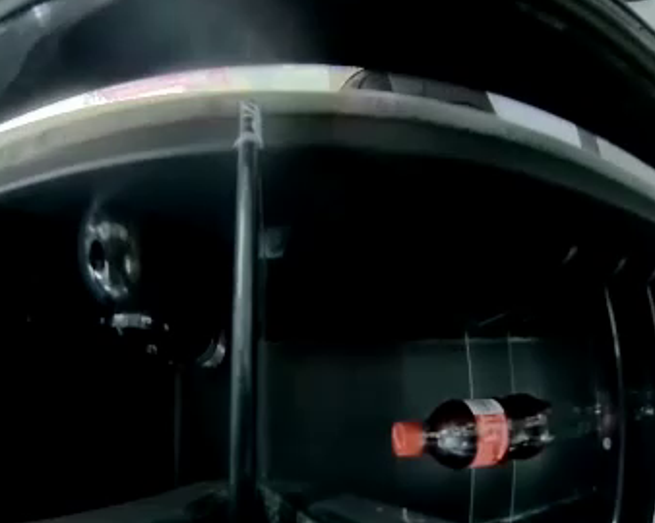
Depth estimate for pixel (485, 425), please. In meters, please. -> 0.205 m
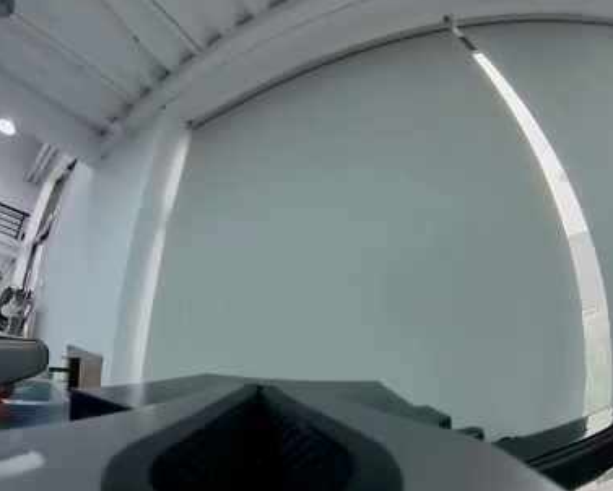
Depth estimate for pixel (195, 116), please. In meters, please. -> 1.509 m
